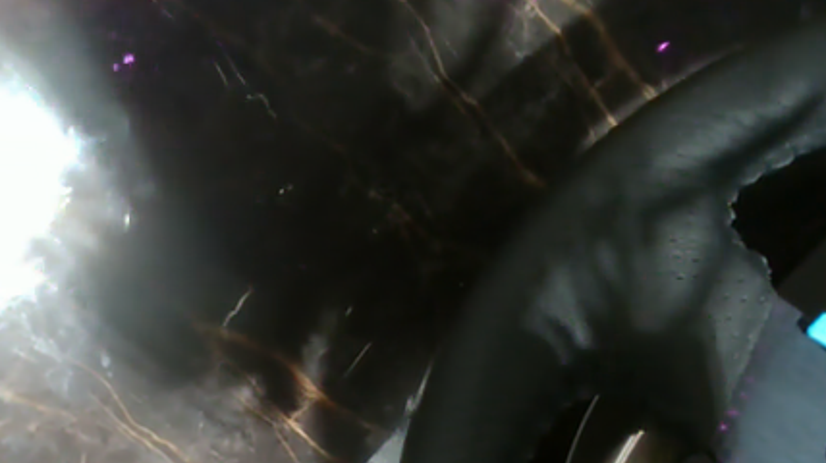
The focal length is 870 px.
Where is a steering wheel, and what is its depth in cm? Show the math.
Pixel: (620, 305)
Edges: (531, 213), (752, 346)
Apparent size = sqrt((752 - 531)^2 + (346 - 213)^2) = 258 px
True size ≈ 5.7 cm
Depth = focal length * true size / apparent size = 870 * 5.7 / 258 = 19.2 cm
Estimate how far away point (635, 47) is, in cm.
28.7
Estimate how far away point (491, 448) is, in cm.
19.9
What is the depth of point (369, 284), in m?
0.287
